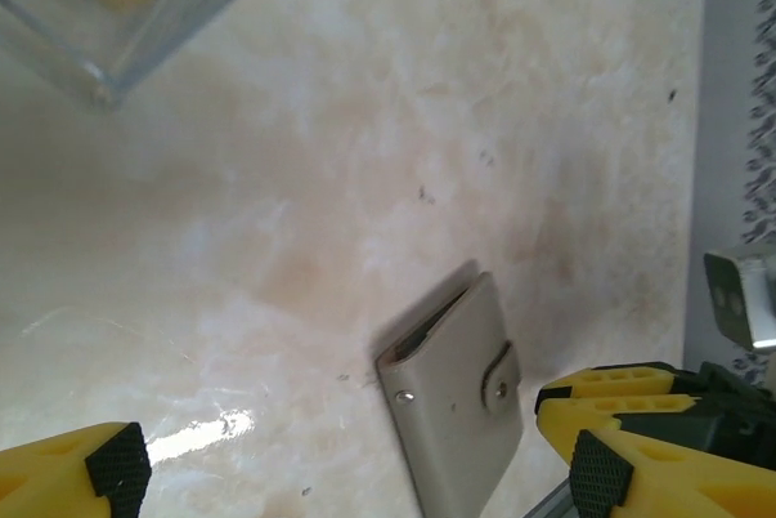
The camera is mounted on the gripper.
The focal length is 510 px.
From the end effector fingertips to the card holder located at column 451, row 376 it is 13 cm.
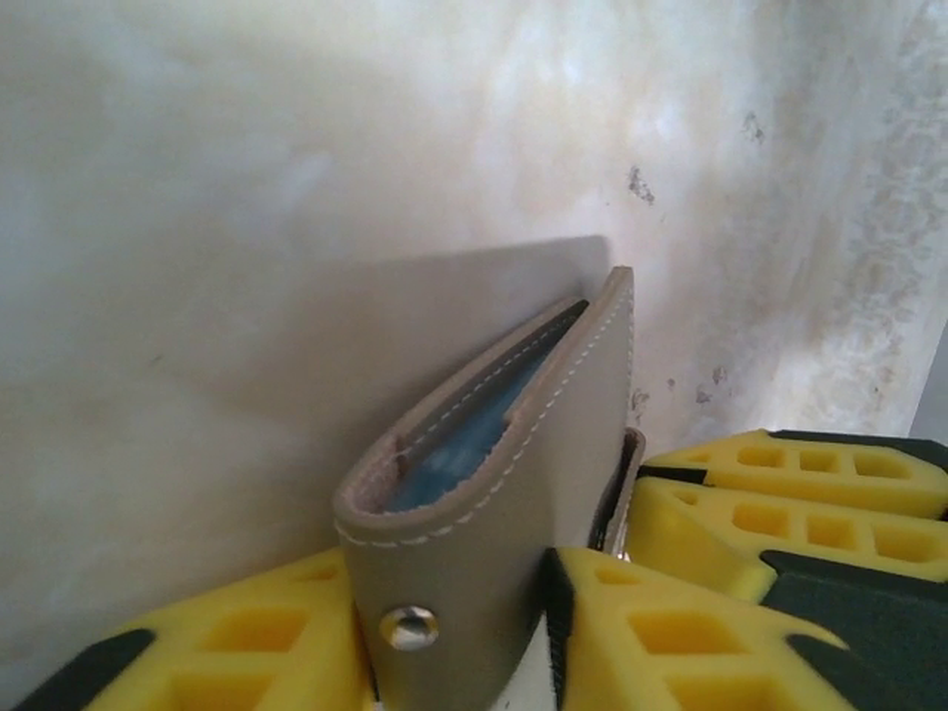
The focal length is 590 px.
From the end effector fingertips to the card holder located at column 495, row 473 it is 3 cm.
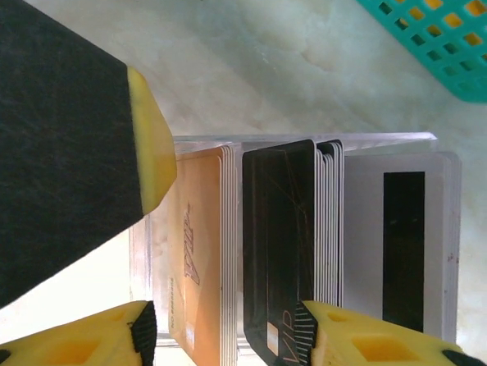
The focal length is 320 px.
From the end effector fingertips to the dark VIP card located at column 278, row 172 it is 5 cm.
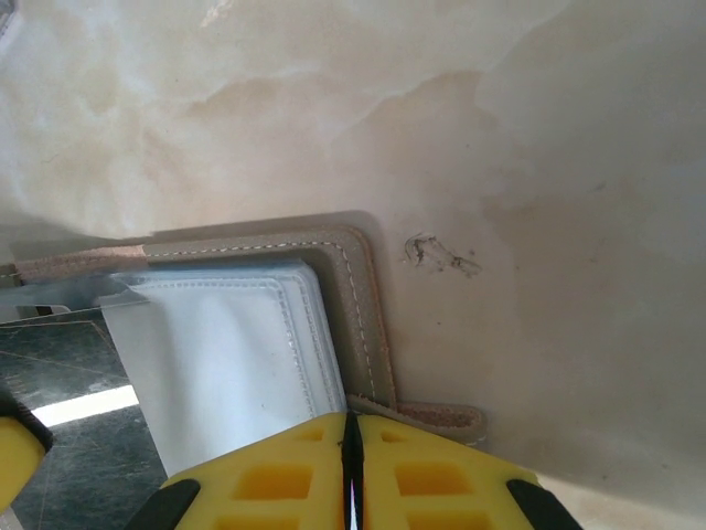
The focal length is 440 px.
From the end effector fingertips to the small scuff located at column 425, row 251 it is 4 cm.
